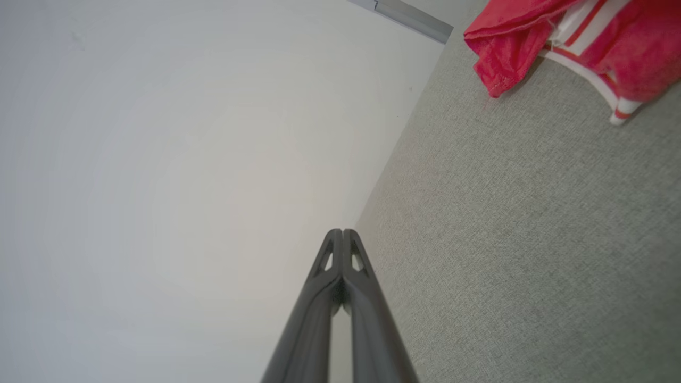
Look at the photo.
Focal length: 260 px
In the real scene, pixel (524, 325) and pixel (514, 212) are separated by 6.9 centimeters, point to point.
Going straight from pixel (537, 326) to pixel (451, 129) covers 18.4 centimeters.
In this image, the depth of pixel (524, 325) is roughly 14.9 centimeters.
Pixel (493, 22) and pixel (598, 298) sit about 19.0 centimeters from each other.
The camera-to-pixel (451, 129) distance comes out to 26.3 centimeters.
